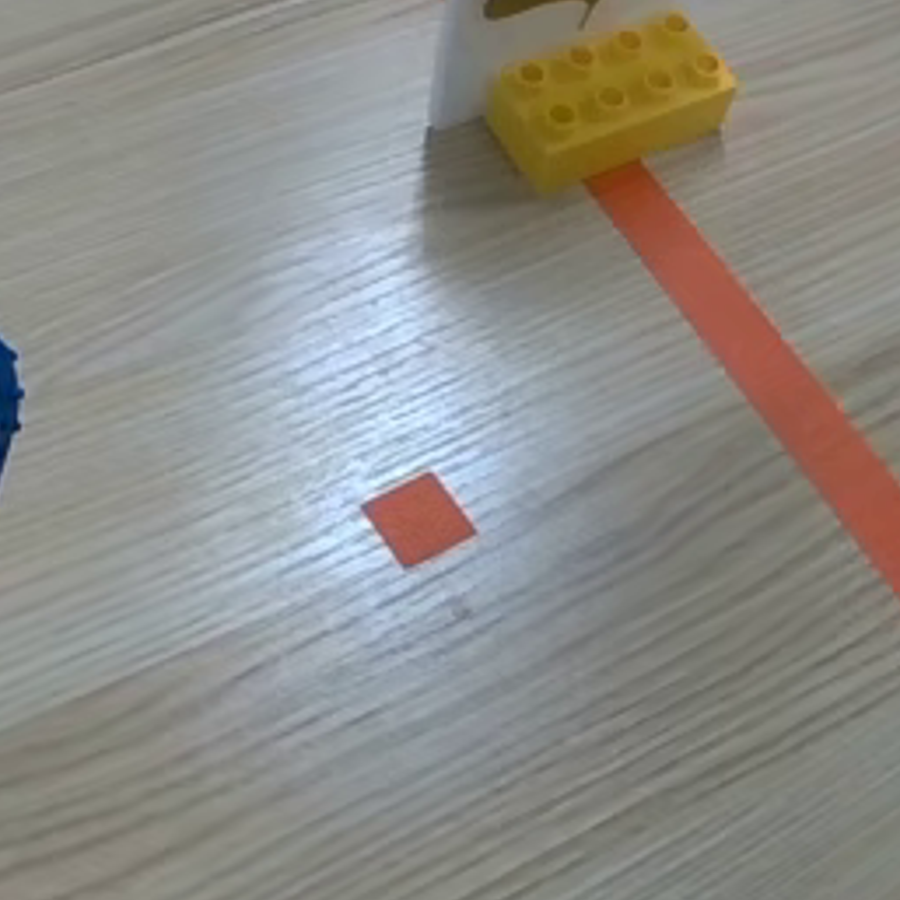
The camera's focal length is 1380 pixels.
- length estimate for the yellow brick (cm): 6.7
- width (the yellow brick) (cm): 3.5
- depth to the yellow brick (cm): 38.0
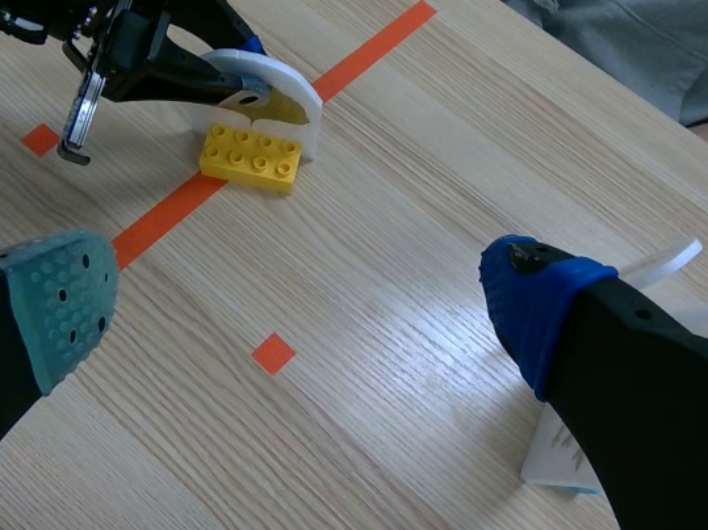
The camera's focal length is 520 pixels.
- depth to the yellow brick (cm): 35.3
